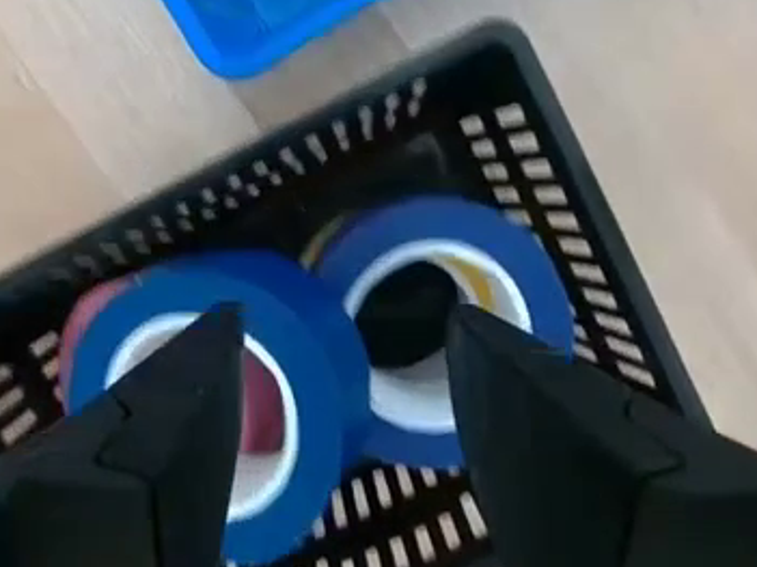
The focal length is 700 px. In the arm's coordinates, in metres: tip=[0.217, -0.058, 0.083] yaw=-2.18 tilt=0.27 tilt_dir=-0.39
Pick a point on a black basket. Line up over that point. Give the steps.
Black basket: at (581, 272)
Where the gripper would land: (344, 279)
Gap right in the image ≈ 0.058 m
Gap up in the image ≈ -0.001 m
Image right, in the arm's axes = (cos(yaw), sin(yaw)) = (cos(-2.18), sin(-2.18)) = (-0.572, -0.820)
Image up, in the arm's axes = (-sin(yaw), cos(yaw)) = (0.820, -0.572)
Move = gap right × image right + gap up × image up = 0.058 × (-0.572, -0.820) + (-0.001) × (0.820, -0.572) = (-0.034, -0.047) m
Target = tip + move = (0.217, -0.058) + (-0.034, -0.047) = (0.183, -0.105) m
Length of the move = √((-0.034)² + (-0.047)²) = 0.058 m
Lined up already (within 0.02 m)? 0.058 ≥ 0.02, so no
